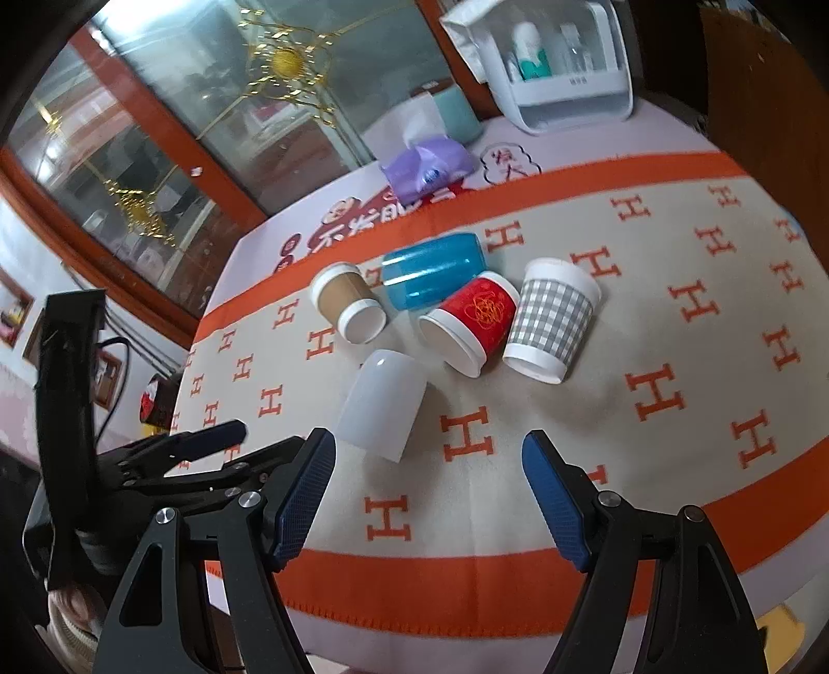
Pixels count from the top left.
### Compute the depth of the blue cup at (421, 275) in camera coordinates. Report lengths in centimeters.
33.4 centimeters

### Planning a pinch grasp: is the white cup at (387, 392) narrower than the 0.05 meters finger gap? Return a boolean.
false

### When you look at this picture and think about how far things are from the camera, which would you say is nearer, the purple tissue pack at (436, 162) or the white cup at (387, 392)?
the white cup

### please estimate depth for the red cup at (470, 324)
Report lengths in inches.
10.5 inches

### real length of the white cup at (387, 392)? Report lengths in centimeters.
9.4 centimeters

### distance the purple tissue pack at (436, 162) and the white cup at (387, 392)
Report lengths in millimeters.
391 millimeters

